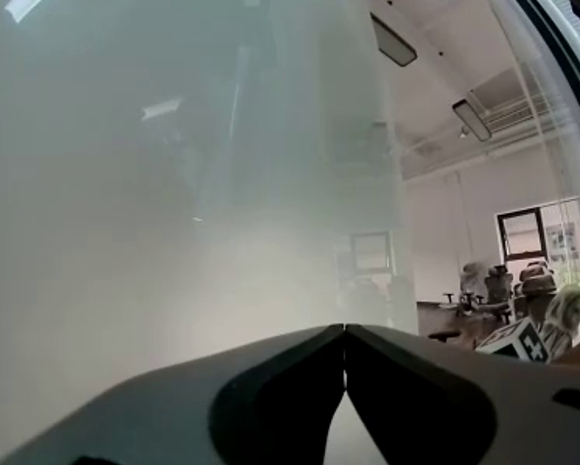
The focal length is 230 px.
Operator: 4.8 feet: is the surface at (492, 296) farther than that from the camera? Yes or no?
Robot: yes
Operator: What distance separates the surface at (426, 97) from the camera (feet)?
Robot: 9.7
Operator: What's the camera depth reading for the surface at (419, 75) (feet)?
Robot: 8.6
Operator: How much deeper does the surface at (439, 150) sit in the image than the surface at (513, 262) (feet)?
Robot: 3.5
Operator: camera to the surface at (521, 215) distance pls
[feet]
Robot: 9.4
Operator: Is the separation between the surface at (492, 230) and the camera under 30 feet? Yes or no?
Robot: yes
